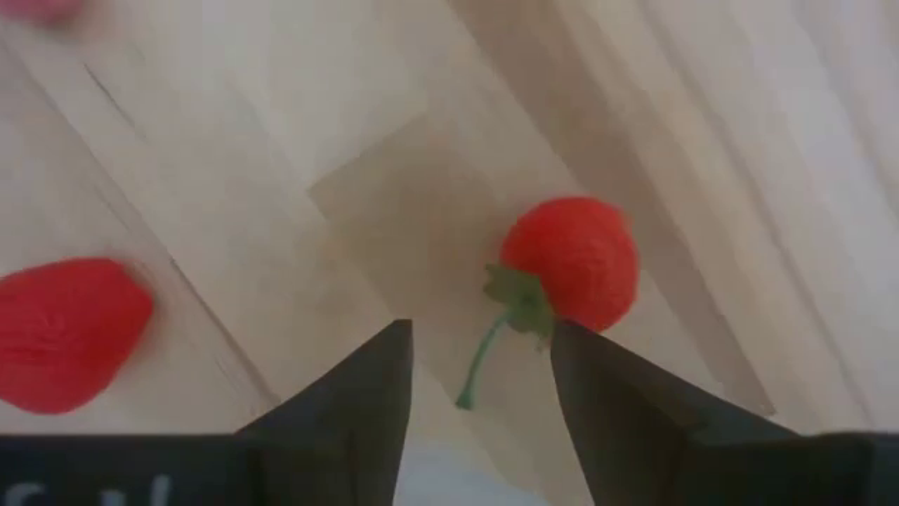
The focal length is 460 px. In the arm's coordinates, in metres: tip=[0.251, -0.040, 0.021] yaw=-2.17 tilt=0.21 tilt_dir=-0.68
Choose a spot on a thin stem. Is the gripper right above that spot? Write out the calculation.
Thin stem: pixel (467, 398)
Spot straight below the gripper: (477, 298)
Offset right in the picture ≈ -0.004 m
Offset up in the picture ≈ -0.034 m
Picture right, in the arm's axes = (cos(yaw), sin(yaw)) = (cos(-2.17), sin(-2.17)) = (-0.564, -0.826)
Picture up, in the arm's axes = (-sin(yaw), cos(yaw)) = (0.826, -0.564)
Move = offset right × picture right + offset up × picture up = -0.004 × (-0.564, -0.826) + (-0.034) × (0.826, -0.564) = (-0.026, 0.022) m
Target = tip + move = (0.251, -0.040) + (-0.026, 0.022) = (0.225, -0.018) m
Distance to move = √((-0.026)² + 0.022²) = 0.034 m
Lined up (within 0.02 m)? 0.034 ≥ 0.02, so no
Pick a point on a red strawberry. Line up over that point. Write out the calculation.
Red strawberry: pixel (76, 308)
Spot straight below the gripper: (477, 298)
Offset right in the picture ≈ -0.109 m
Offset up in the picture ≈ 0.002 m
Picture right, in the arm's axes = (cos(yaw), sin(yaw)) = (cos(-2.17), sin(-2.17)) = (-0.564, -0.826)
Picture up, in the arm's axes = (-sin(yaw), cos(yaw)) = (0.826, -0.564)
Move = offset right × picture right + offset up × picture up = -0.109 × (-0.564, -0.826) + 0.002 × (0.826, -0.564) = (0.063, 0.089) m
Target = tip + move = (0.251, -0.040) + (0.063, 0.089) = (0.314, 0.049) m
Distance to move = √(0.063² + 0.089²) = 0.109 m
Already lined up (within 0.02 m)? 0.109 ≥ 0.02, so no
